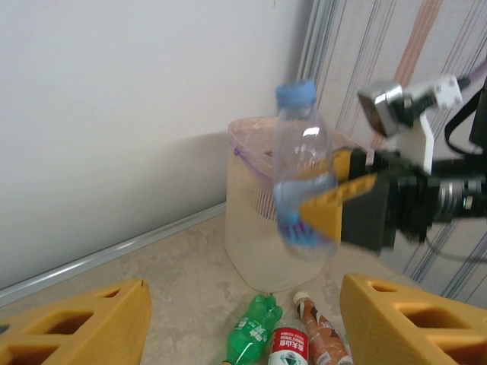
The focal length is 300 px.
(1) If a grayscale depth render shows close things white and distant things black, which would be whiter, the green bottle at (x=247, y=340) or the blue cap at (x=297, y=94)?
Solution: The blue cap
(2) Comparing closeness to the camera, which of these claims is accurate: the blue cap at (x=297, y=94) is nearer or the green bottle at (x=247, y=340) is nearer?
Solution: The blue cap is nearer
